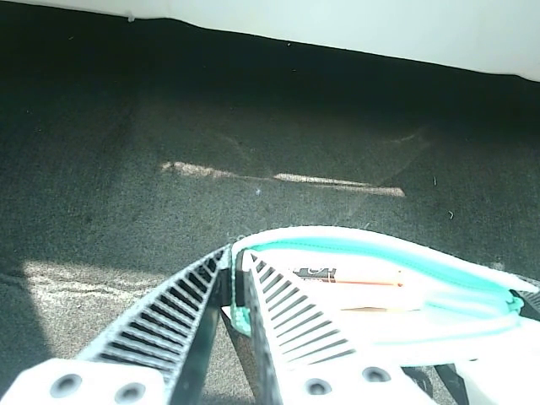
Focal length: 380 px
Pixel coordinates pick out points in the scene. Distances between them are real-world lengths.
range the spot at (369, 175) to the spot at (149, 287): 0.205 metres
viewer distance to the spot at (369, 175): 0.334 metres
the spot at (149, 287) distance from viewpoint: 0.296 metres
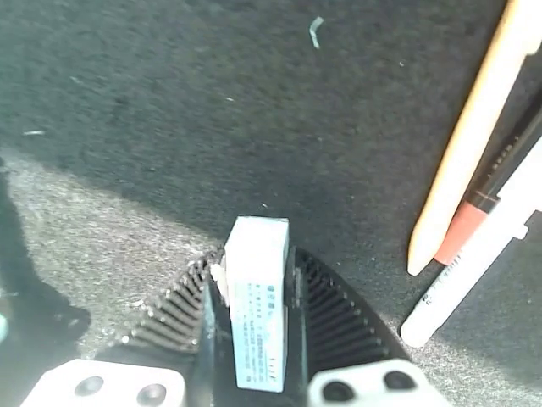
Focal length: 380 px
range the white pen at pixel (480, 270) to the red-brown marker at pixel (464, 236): 0.018 metres
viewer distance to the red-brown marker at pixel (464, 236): 0.149 metres
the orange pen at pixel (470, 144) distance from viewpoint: 0.132 metres
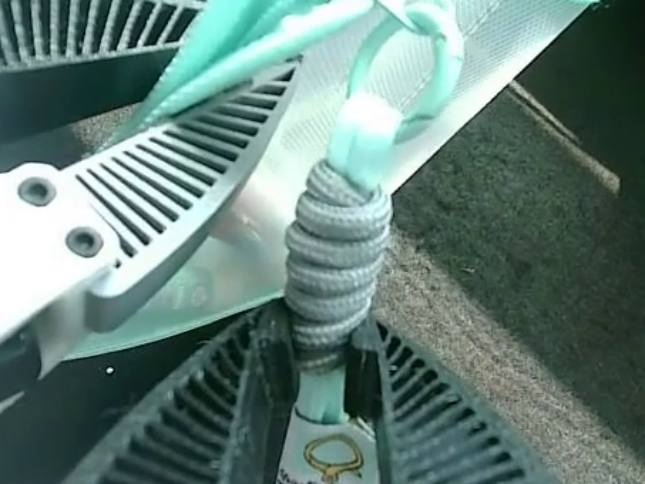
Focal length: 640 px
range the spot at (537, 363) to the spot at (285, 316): 0.238 metres
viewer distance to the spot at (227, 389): 0.109 metres
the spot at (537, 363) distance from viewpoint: 0.331 metres
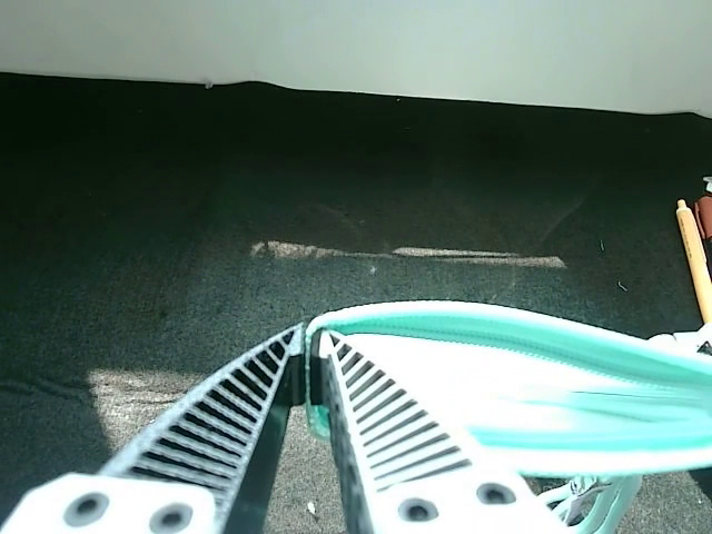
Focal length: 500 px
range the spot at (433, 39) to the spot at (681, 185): 0.227 metres
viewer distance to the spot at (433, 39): 0.430 metres
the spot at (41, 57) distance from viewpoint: 0.469 metres
